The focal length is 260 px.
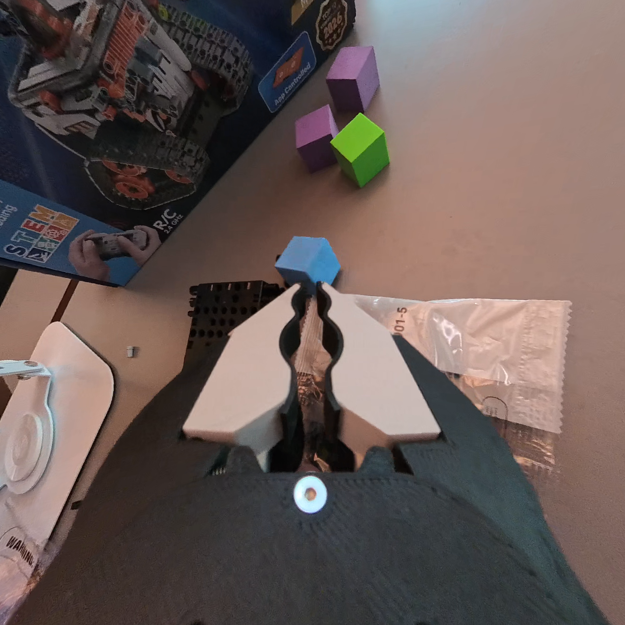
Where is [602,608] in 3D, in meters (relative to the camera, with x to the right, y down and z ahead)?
(0.107, 0.109, 0.097)

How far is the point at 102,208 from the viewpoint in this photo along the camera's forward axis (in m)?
0.201

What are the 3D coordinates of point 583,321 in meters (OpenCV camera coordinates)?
(0.121, 0.004, 0.117)

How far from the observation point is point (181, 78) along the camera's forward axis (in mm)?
171

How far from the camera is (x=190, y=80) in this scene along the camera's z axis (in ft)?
0.572

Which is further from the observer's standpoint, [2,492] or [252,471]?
[2,492]

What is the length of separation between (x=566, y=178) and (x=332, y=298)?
134mm

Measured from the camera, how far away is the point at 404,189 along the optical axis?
6.54 inches

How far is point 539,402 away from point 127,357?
297mm

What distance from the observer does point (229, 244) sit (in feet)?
0.719

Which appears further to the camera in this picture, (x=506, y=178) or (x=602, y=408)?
(x=506, y=178)

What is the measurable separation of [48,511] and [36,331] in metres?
0.208

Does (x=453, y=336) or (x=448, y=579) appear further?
(x=453, y=336)

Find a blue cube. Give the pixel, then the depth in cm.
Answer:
(306, 258), 14.6 cm

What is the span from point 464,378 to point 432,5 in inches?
10.18

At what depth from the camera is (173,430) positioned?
6.4cm

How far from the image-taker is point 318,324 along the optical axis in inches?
6.62

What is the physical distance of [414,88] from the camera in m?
0.179
